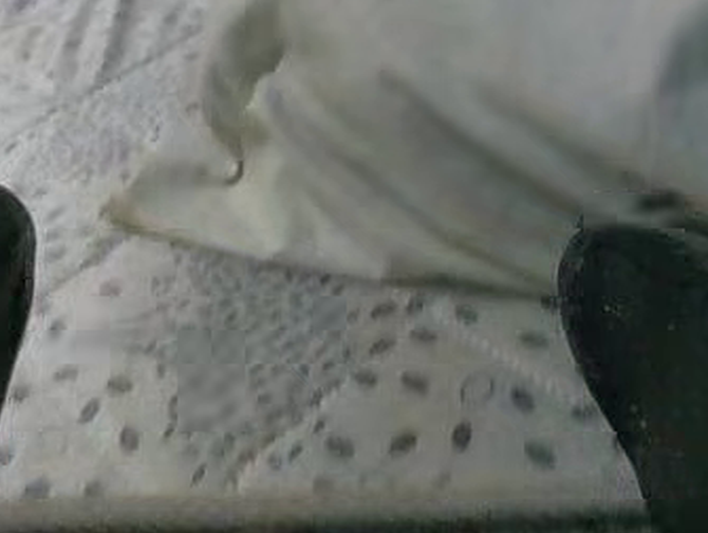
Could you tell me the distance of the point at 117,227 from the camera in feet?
1.041

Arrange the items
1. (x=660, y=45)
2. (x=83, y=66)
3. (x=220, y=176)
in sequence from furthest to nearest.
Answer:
(x=83, y=66) > (x=220, y=176) > (x=660, y=45)

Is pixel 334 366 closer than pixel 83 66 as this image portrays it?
Yes

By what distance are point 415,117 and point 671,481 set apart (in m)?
0.169

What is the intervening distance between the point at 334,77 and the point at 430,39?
0.037 metres

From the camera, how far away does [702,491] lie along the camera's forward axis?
82 mm

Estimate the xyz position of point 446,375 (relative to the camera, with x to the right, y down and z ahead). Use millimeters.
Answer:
(26, 31, 260)

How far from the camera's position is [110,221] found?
320 mm

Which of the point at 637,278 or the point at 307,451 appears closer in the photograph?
the point at 637,278

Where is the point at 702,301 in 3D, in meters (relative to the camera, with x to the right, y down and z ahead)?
(0.031, 0.003, 0.081)

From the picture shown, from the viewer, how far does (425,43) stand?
0.233 m

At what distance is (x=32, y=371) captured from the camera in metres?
0.270

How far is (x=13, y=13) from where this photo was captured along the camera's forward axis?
463 mm

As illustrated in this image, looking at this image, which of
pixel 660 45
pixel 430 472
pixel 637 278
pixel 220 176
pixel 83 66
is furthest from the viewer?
pixel 83 66

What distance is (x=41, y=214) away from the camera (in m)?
0.326

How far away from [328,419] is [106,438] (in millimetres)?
65

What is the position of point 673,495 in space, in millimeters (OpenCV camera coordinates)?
(30, 21, 87)

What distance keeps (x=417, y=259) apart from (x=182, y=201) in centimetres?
9.8

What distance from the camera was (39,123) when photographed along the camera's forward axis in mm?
376

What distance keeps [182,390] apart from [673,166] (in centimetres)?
15.0

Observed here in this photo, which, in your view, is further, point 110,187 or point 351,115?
point 110,187

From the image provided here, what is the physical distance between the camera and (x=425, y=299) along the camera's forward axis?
0.283 metres
